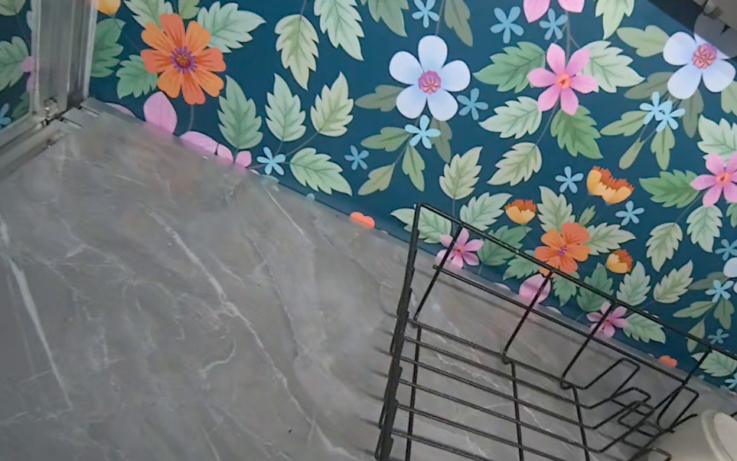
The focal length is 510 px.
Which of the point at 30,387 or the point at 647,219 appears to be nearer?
the point at 30,387

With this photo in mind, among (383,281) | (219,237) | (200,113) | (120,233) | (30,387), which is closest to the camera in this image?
(30,387)

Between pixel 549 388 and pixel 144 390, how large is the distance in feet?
1.301

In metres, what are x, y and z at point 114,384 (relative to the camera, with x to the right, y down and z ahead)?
(-0.173, 0.102, 0.399)

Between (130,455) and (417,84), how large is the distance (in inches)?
16.33

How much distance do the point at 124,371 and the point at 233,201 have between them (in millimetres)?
219

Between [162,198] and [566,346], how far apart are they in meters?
0.485

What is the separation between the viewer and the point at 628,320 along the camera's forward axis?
691mm

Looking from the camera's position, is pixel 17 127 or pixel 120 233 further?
pixel 17 127

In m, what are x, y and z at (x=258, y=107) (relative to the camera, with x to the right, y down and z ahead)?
(-0.118, -0.129, 0.626)

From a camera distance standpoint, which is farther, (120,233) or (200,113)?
(200,113)

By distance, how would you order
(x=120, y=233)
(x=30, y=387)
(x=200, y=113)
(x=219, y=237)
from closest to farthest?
(x=30, y=387), (x=120, y=233), (x=219, y=237), (x=200, y=113)

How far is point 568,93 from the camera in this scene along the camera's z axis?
552 millimetres

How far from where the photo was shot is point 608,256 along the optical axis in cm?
64.6

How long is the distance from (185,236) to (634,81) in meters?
0.488

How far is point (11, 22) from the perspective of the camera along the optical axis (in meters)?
0.568

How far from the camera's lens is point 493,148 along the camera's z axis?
1.968 ft

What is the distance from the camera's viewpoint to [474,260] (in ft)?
2.243

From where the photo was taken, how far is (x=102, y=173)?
548 mm

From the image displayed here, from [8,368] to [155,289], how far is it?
0.110 meters

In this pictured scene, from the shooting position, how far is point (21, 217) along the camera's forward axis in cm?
47.7

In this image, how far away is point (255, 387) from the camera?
43.3 cm

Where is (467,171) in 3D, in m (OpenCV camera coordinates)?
(0.123, -0.066, 0.622)
